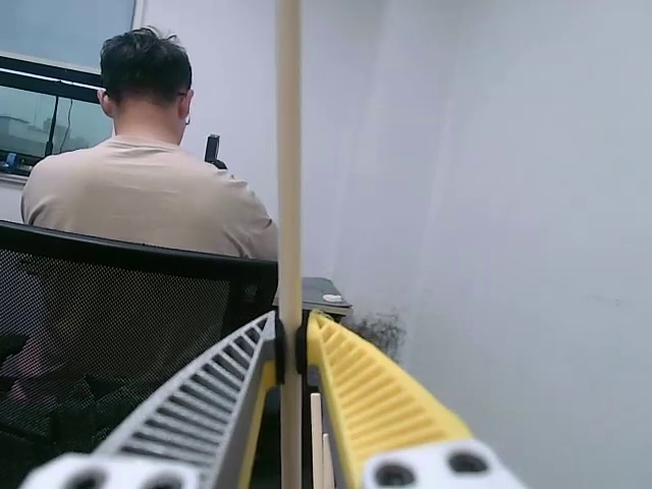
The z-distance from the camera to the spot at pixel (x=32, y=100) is 7.8 feet.
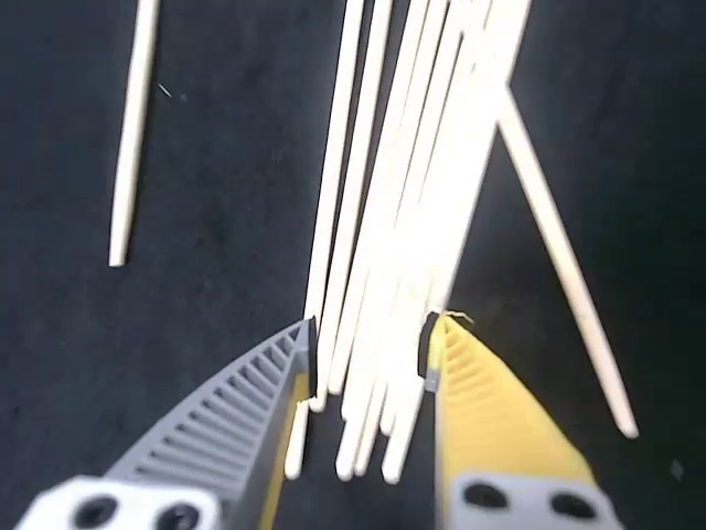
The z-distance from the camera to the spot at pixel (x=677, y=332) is 0.5 feet.
